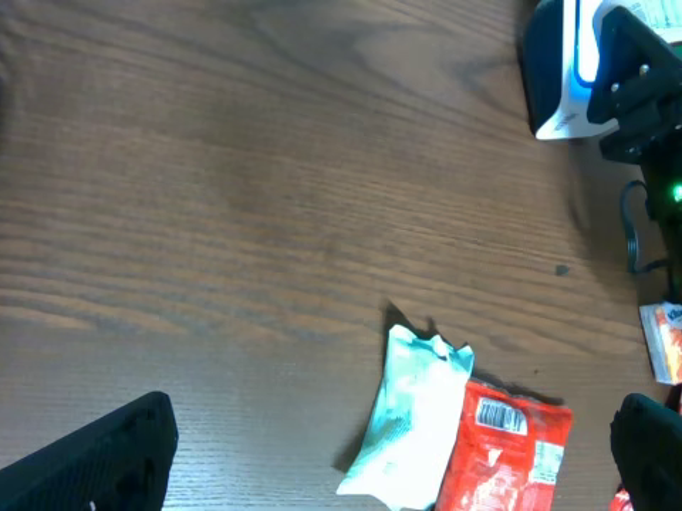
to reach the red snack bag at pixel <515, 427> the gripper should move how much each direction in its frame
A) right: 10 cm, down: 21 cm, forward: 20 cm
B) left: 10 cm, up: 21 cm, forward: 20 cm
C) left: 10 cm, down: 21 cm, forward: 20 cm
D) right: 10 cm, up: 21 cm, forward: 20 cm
A

